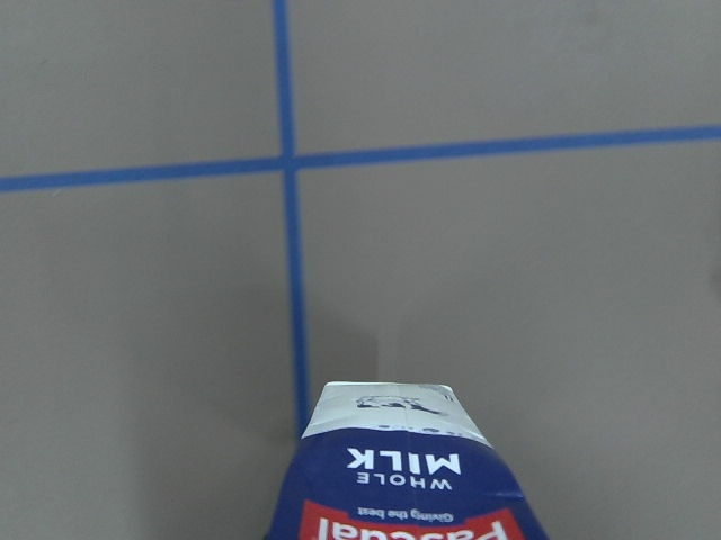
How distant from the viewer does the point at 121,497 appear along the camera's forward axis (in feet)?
1.193

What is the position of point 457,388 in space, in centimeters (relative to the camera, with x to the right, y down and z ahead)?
(6.9, 8.2, 37.2)

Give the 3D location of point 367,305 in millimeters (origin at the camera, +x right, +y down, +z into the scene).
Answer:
(5, 23, 370)

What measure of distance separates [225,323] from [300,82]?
177 mm

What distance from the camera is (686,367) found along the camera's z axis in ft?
1.220

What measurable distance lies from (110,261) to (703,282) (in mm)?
419

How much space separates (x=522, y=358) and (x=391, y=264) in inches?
4.48

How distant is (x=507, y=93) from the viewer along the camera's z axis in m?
0.371

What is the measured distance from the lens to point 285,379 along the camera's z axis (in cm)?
36.7

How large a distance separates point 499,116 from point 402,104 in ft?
0.227

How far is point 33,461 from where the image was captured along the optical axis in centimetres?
36.2

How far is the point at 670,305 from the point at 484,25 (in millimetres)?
239

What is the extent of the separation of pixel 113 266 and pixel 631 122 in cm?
38.0

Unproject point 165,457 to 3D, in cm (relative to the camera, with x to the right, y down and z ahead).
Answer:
(-13.7, 12.9, 36.6)

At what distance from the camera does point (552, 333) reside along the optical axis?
0.371m

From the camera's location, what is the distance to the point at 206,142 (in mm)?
367

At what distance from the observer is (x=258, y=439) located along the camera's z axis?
367mm

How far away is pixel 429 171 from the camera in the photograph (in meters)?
0.371
